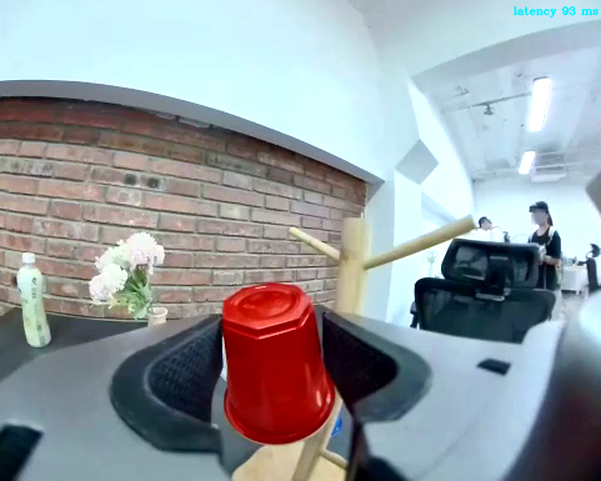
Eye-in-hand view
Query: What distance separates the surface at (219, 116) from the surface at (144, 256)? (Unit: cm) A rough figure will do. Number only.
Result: 46
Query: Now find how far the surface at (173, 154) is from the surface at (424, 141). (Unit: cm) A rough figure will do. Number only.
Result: 120
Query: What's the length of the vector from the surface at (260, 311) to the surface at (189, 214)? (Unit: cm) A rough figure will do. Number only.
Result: 56
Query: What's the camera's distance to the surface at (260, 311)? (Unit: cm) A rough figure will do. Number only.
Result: 11
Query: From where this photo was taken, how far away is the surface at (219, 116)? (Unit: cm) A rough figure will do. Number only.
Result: 47
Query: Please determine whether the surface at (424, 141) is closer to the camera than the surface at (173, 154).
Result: no
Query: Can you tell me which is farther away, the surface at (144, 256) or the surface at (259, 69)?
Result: surface at (259, 69)
